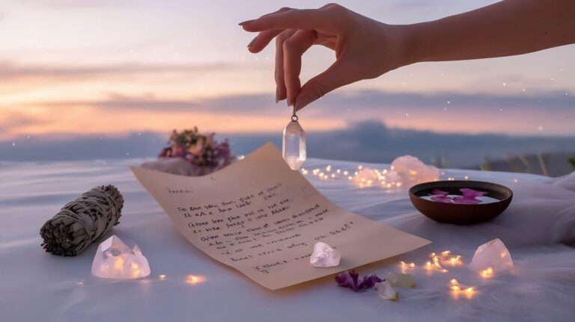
When you look at this picture and think about how far things are from the camera, which would you say is nearer, the clear quartz crystal near (119, 261) or the quartz pendant?
=> the clear quartz crystal
distance from camera to the dark wooden bowl near (459, 208) (cm)?
=> 88.6 centimeters
How far does the camera sit from the folded paper near (269, 220) (cm)?
=> 92.7 centimeters
At what distance from the camera does the spot at (422, 31) appear (cm)?
=> 91.2 centimeters
Distance of the spot at (407, 255) from the lens (cm)?
=> 83.2 centimeters
What's the camera depth reading for the spot at (328, 16) (cm)?
=> 86.2 centimeters
